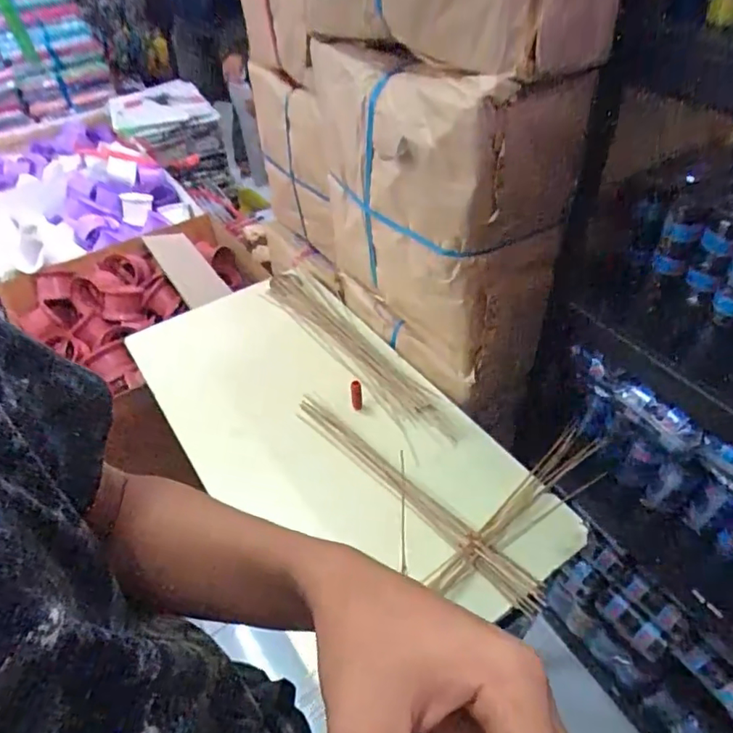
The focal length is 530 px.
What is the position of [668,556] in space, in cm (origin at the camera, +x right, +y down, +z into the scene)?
(51.8, 32.5, 90.5)

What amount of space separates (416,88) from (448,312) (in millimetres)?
294

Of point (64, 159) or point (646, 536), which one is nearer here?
point (646, 536)

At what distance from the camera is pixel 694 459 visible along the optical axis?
0.823m

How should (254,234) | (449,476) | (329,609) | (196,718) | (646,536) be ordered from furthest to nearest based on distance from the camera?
(254,234) > (646,536) > (449,476) > (196,718) > (329,609)

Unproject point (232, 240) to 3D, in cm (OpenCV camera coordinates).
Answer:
(-43.3, -40.7, 170.9)

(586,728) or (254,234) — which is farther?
(254,234)

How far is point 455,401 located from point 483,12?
564 millimetres

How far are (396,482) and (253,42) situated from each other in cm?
92.2

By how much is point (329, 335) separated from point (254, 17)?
25.06 inches

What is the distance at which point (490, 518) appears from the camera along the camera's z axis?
71.4cm

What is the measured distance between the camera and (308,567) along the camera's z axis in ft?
0.849

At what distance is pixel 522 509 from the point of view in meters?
0.712

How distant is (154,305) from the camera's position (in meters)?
1.419

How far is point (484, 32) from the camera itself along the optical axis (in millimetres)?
524

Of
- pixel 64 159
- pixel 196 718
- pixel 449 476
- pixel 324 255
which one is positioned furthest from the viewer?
pixel 64 159

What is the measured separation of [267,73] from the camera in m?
1.053

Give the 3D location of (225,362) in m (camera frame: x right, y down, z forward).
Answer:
(-0.276, -0.008, 1.032)

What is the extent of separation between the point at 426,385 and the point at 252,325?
1.304 feet

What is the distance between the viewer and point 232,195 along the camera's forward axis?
8.484ft

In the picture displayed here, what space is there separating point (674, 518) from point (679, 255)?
1.441 ft

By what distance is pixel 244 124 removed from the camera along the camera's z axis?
249.0 centimetres

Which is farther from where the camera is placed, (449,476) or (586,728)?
(586,728)
